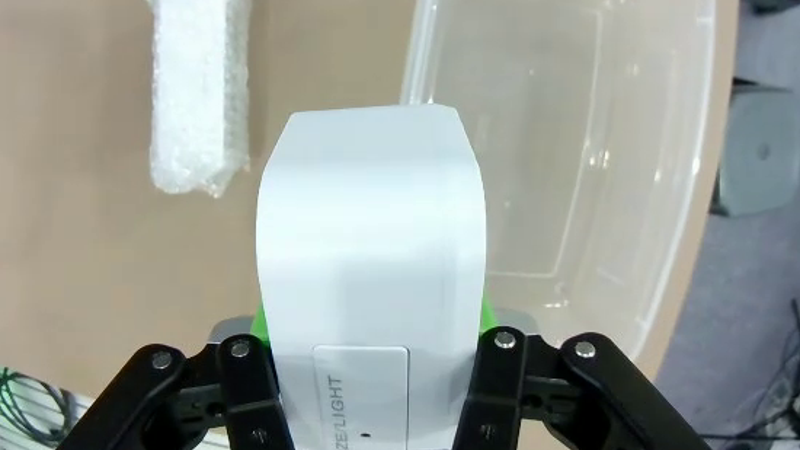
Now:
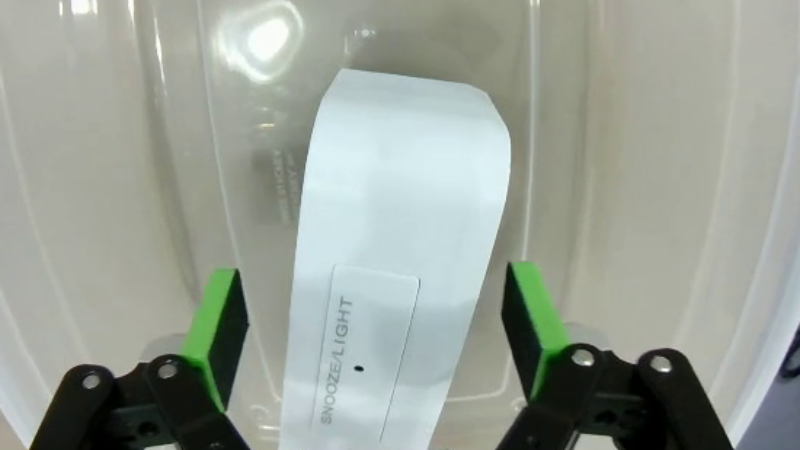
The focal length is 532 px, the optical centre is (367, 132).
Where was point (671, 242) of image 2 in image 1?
[644, 174]
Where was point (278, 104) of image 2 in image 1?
[488, 94]
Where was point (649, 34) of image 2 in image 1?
[640, 92]
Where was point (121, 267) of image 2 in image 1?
hidden
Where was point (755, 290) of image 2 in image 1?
[677, 171]
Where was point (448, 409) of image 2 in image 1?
[522, 284]
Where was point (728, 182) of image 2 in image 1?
[666, 138]
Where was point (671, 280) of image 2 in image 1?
[644, 189]
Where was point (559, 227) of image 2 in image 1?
[592, 178]
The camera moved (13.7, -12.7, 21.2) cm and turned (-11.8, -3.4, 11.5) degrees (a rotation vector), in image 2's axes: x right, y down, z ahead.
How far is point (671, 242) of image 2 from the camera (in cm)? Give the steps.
In image 1: (644, 174)
Lens distortion: too large to triangulate
Depth: about 15.2 cm
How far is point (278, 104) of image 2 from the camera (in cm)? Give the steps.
In image 1: (488, 94)
Lens distortion: small
Corrected for the turn = (488, 94) rotated by (11.8, 3.4, -11.5) degrees = (505, -49)
Shift in x = 505 - 278 = 227 px
Pixels from centre = 505 - 367 = 138 px
Depth = (focal length * move right - pixels from centre * move ahead) / shift = (532 * 13.7 - 138 * 21.2) / 227 = (7288.4 - 2925.6) / 227 = 4362.8 / 227 = 19.2 cm
